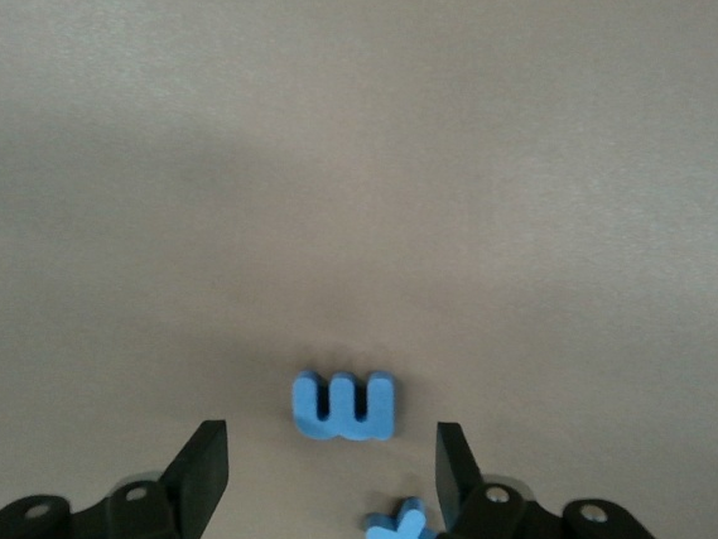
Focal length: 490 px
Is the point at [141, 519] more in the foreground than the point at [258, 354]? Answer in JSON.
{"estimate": true}

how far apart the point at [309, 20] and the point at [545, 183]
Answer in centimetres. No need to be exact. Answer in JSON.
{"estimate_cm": 10}

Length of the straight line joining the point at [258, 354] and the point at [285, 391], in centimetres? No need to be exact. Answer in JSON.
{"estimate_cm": 2}

